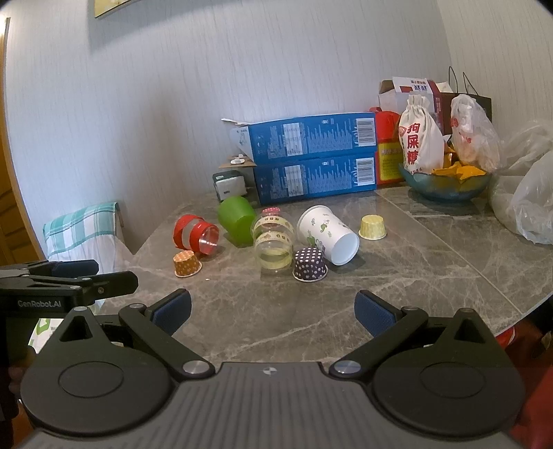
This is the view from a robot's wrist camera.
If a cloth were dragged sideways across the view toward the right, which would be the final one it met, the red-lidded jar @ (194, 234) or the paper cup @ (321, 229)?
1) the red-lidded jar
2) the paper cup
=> 2) the paper cup
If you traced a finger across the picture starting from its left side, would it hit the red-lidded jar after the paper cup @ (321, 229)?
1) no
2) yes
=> 1) no
